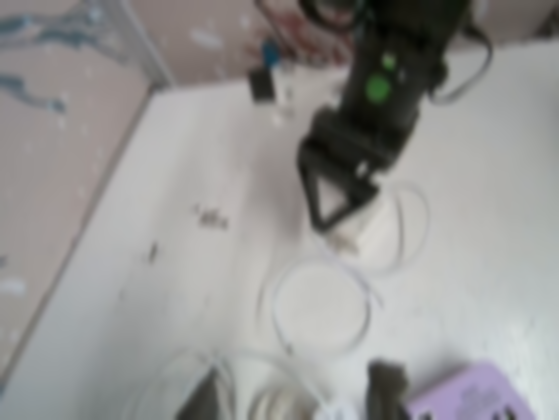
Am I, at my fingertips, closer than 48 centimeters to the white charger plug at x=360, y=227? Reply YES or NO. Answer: YES.
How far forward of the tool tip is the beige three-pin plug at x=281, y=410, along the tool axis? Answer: ~8.0 centimeters.
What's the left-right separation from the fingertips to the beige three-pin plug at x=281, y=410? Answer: 0.5 centimeters left.
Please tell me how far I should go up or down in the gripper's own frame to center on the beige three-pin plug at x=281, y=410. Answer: 14.0 centimeters down.
